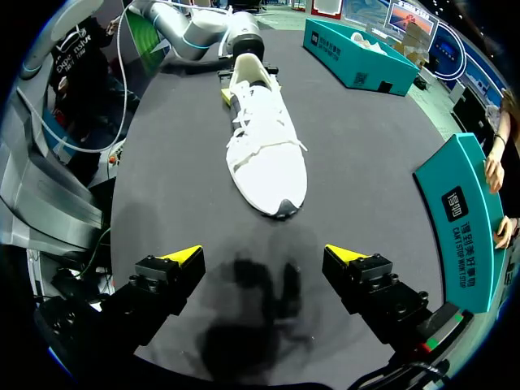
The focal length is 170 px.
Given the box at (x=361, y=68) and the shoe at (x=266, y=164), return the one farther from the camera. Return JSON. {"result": "box"}
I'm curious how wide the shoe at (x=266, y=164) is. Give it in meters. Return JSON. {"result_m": 0.088}
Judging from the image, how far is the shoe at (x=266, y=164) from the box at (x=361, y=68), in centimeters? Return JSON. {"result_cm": 40.8}
